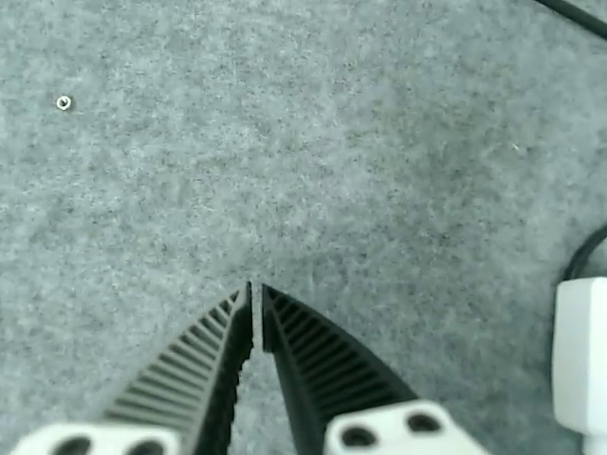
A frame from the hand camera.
So is the point at (221,265) further from the camera than 80mm, would you say?
(A) Yes
(B) No
A
The point at (458,98) vs the point at (274,382), which is nearer the lens?
(A) the point at (458,98)
(B) the point at (274,382)
B
What's the depth of the point at (405,209) in this frame?
(A) 87mm
(B) 321mm
(C) 167mm
(D) 616mm
C
Find out if the point at (550,256) is farther than 69mm from the camera
(A) Yes
(B) No
A
Is the point at (175,195) more distant from the camera than 99mm?
(A) No
(B) Yes
B
Is it more than 130mm from the camera to the point at (278,262)?
(A) Yes
(B) No
A
